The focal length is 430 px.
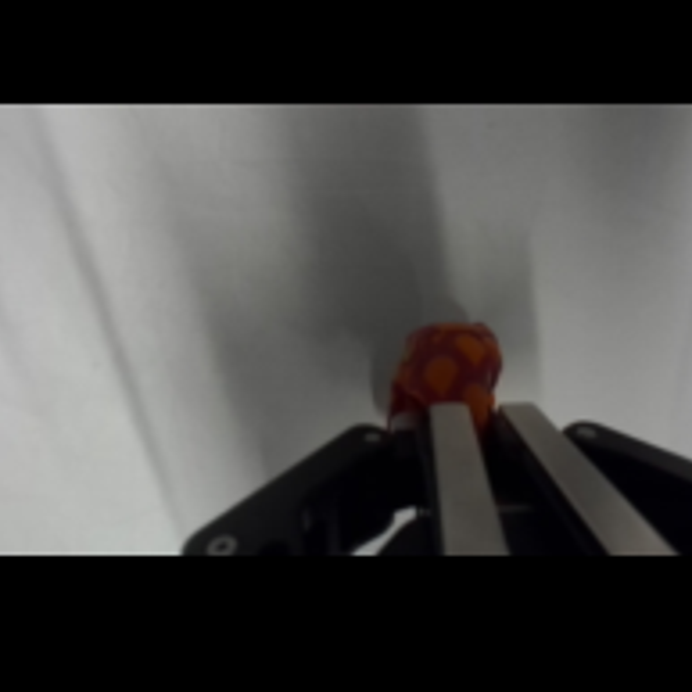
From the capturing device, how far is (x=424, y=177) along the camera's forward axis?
17.3cm

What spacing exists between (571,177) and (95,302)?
0.204 m

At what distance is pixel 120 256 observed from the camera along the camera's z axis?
0.180 metres

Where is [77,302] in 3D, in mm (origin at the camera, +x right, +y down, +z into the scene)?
(-112, -18, 185)

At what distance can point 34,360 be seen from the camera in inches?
7.51

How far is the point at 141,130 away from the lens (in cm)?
16.8

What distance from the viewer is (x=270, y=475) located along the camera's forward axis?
0.204m

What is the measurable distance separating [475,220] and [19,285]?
0.621 feet

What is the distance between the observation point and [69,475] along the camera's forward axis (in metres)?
0.204

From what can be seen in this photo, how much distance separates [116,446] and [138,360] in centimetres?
4.3

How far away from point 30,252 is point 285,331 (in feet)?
0.349

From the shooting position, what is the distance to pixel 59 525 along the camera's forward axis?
0.210 m

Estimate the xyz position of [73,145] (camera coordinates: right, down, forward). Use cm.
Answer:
(-10.5, -7.8, 16.9)

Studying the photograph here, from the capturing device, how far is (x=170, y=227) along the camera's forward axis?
0.177m

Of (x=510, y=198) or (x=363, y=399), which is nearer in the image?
(x=510, y=198)

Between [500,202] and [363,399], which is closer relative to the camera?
[500,202]

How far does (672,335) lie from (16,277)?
11.10 inches

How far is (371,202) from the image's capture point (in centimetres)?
17.5

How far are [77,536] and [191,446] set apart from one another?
0.238ft

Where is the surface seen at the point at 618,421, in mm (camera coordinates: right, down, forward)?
(127, 35, 199)
